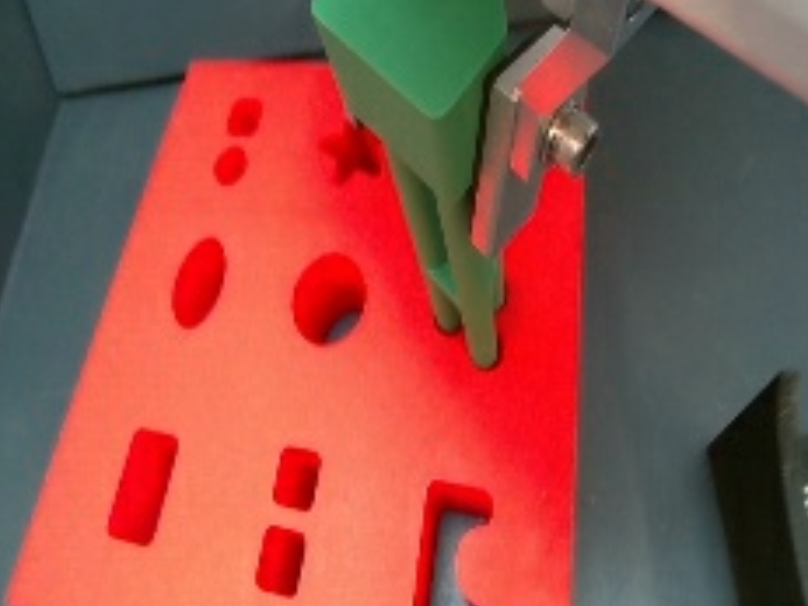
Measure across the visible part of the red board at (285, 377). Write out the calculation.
Real span ~ 22.7 cm
Edges: (104, 317), (572, 473)
Span in the image = sqrt((572 - 104)**2 + (473 - 317)**2) = 493 px
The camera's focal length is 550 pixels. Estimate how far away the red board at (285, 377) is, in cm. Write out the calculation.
Depth = focal length * real span / span in the image = 550 * 22.7 / 493 = 25.3 cm
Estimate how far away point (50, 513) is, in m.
0.24
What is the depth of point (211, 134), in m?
0.31
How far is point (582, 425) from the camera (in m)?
0.27
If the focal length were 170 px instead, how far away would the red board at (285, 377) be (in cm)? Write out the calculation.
Depth = focal length * real span / span in the image = 170 * 22.7 / 493 = 7.8 cm
